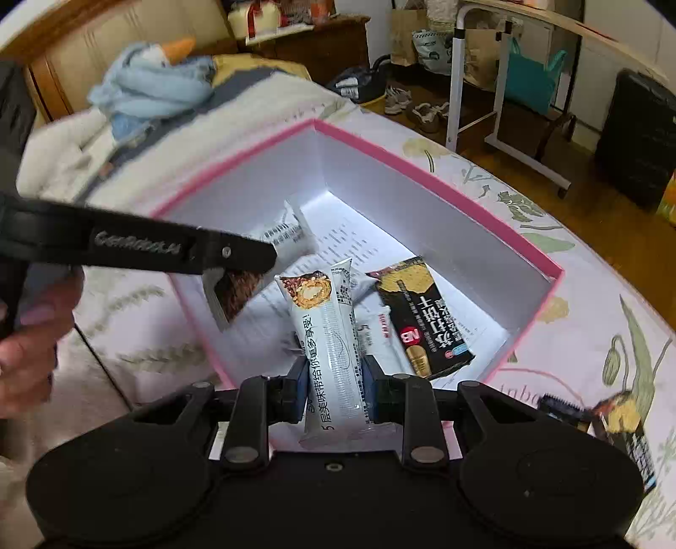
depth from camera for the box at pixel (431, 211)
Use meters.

0.259

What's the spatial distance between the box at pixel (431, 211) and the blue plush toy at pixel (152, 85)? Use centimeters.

79.6

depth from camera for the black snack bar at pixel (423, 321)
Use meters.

0.251

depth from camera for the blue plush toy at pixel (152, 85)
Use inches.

23.1

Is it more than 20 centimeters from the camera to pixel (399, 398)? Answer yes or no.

No.

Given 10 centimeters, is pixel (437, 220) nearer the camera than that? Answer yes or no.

No.

